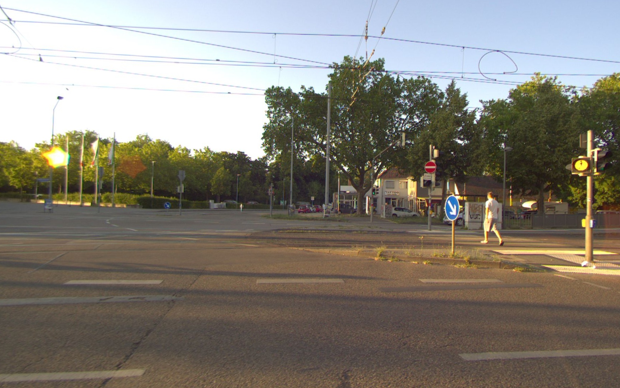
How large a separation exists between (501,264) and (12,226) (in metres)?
16.3

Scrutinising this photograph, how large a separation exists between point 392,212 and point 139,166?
4939 cm

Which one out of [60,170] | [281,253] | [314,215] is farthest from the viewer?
[60,170]

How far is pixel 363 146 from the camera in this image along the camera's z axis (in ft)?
116

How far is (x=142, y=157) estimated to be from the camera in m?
70.7

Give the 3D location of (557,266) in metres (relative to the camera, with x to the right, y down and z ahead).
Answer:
(5.70, 1.60, 8.01)

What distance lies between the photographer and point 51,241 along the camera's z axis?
9623 mm

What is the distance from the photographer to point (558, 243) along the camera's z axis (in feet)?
39.0

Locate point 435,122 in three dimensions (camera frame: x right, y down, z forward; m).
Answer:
(10.83, -5.92, 30.29)

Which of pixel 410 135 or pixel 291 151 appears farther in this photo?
pixel 291 151

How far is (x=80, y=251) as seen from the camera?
7.97 meters

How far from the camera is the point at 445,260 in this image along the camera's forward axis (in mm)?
8186

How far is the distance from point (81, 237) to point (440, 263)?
9942mm

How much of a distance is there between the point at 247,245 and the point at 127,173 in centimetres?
6026

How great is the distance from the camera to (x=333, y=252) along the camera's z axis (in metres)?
8.93

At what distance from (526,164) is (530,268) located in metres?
29.8

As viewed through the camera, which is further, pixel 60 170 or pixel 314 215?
pixel 60 170

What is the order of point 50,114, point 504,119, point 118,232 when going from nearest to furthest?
point 118,232 → point 50,114 → point 504,119

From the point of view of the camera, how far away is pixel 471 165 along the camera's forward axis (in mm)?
29876

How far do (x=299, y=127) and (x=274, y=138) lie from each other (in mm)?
3656

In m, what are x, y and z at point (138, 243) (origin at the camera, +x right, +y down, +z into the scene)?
(-4.58, 1.26, 9.60)

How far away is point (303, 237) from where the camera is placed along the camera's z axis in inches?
462
